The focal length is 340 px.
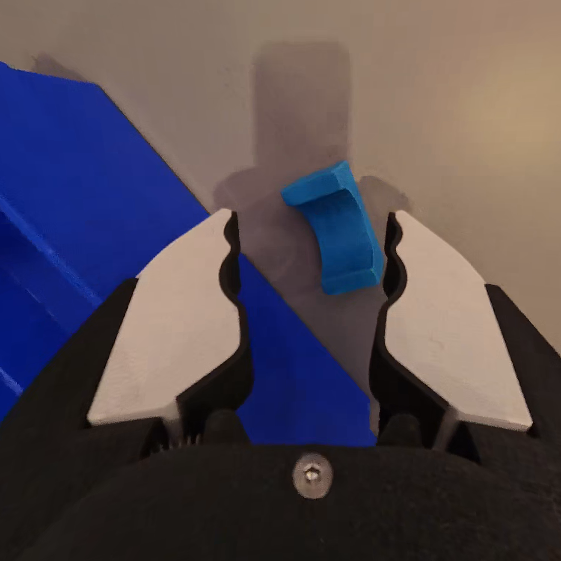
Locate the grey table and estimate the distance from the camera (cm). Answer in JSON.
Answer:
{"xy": [484, 1], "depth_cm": 12.2}

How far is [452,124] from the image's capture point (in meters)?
0.147

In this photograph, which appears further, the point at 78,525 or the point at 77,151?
the point at 77,151

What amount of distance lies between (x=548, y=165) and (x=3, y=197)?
0.713 feet

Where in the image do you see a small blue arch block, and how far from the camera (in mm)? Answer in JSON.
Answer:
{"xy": [335, 229], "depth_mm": 181}

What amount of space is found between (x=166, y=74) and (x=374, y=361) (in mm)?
192

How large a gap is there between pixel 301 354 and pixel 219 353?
0.445ft

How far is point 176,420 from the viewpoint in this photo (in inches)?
2.70

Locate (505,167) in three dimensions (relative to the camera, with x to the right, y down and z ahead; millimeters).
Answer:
(108, -54, 148)

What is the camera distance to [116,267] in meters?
0.141

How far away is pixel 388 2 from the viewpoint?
13.4cm

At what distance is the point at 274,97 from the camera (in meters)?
0.171

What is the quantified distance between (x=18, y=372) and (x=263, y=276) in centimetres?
19.9

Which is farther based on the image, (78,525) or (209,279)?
(209,279)

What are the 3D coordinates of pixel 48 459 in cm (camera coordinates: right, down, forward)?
(-3.6, 2.7, 6.3)

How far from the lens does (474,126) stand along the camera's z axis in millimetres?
144

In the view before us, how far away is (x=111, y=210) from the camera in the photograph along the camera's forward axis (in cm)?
15.5

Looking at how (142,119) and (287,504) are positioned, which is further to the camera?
(142,119)

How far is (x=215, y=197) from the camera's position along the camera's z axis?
0.212 meters
